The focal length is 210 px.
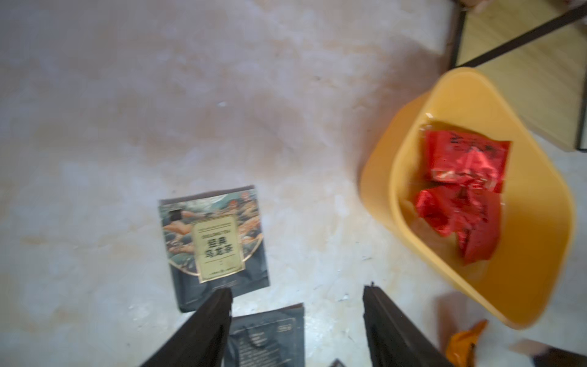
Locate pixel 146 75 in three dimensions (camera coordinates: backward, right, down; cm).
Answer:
(-17.1, -12.4, -8.3)

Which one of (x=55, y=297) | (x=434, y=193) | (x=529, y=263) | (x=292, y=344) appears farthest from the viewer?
(x=529, y=263)

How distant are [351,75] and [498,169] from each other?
0.196m

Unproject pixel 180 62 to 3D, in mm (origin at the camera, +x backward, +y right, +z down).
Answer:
(-178, -100, -96)

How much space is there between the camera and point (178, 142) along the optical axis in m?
0.178

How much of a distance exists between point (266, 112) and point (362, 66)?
12.0 cm

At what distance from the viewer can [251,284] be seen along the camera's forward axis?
19.5 cm

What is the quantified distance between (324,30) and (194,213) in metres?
0.213

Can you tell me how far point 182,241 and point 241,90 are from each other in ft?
0.452

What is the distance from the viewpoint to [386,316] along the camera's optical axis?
72 millimetres

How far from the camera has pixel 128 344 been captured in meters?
0.168

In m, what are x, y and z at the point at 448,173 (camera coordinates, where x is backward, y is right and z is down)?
(-0.231, 0.171, -0.008)

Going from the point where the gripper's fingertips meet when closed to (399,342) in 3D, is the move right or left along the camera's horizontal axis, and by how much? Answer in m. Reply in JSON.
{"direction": "right", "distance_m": 0.031}

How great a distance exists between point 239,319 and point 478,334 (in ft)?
1.012

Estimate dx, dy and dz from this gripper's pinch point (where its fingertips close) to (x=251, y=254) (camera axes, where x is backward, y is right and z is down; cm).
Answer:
(-9.9, -4.2, 1.4)

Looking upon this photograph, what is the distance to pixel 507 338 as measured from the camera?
294 millimetres

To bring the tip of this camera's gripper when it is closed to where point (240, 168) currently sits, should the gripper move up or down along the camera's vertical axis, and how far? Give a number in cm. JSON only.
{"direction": "up", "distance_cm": 6.1}

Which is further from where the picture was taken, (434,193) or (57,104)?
(434,193)

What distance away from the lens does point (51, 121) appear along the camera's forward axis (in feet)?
0.507

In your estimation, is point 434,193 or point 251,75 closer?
point 251,75

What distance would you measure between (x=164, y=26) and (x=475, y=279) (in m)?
0.435

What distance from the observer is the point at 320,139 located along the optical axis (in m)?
0.214

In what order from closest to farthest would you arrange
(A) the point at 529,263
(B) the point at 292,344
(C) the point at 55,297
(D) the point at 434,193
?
(C) the point at 55,297, (B) the point at 292,344, (D) the point at 434,193, (A) the point at 529,263

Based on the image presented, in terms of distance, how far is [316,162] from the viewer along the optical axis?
0.698ft

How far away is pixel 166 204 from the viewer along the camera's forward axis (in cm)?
17.5

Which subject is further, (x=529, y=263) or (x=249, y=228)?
(x=529, y=263)

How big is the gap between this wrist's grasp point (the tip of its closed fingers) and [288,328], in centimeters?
14.0
